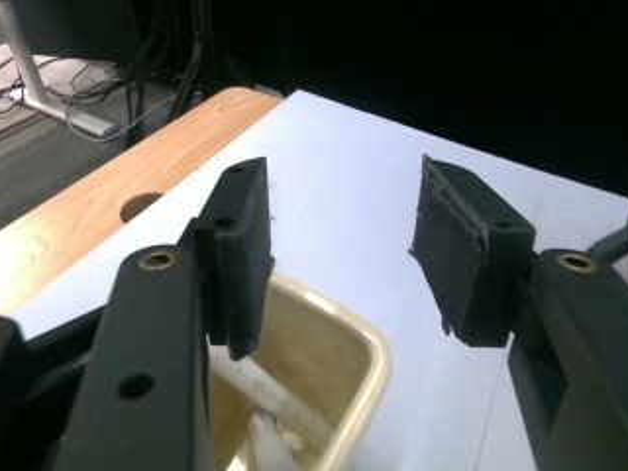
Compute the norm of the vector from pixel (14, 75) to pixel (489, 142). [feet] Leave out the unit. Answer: 6.0
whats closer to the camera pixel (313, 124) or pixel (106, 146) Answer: pixel (313, 124)
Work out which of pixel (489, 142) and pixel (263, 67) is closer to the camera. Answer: pixel (489, 142)
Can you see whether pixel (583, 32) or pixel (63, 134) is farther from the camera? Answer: pixel (63, 134)
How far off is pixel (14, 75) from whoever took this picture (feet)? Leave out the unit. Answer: 5.6
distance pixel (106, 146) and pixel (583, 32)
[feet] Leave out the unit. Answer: 4.6
